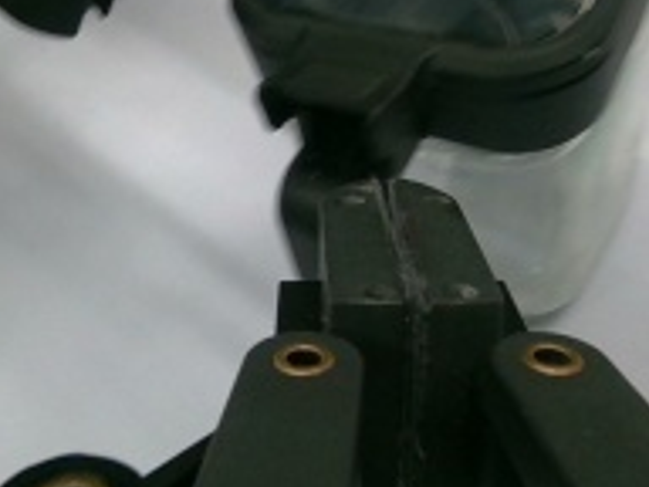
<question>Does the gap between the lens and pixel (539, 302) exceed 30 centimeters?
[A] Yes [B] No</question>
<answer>B</answer>
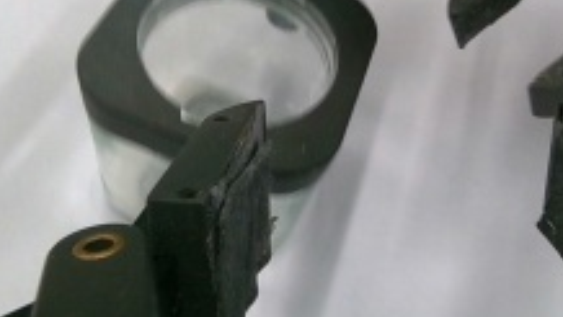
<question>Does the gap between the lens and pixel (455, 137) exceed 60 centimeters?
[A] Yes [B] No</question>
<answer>B</answer>
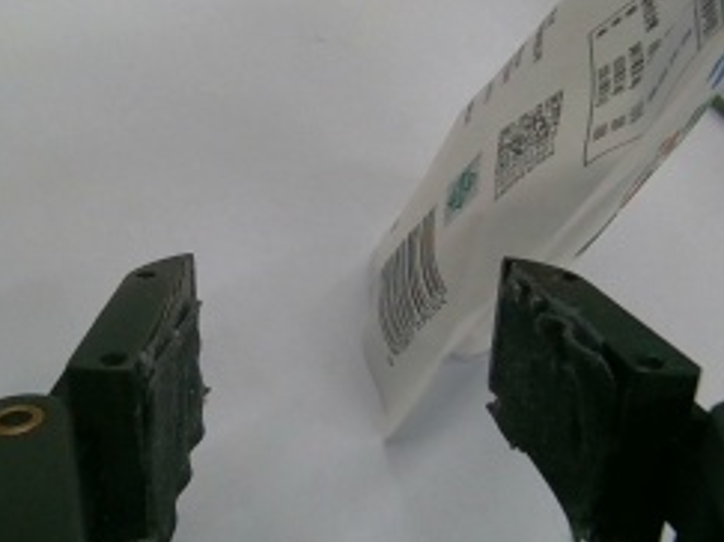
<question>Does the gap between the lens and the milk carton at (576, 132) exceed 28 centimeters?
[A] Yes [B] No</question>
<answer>B</answer>
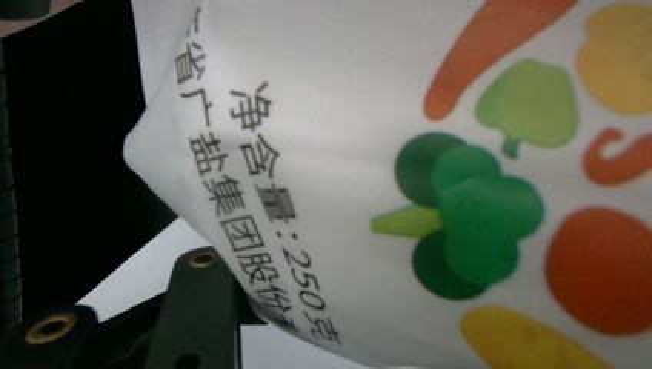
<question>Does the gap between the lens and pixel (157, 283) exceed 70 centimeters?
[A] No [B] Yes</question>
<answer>A</answer>
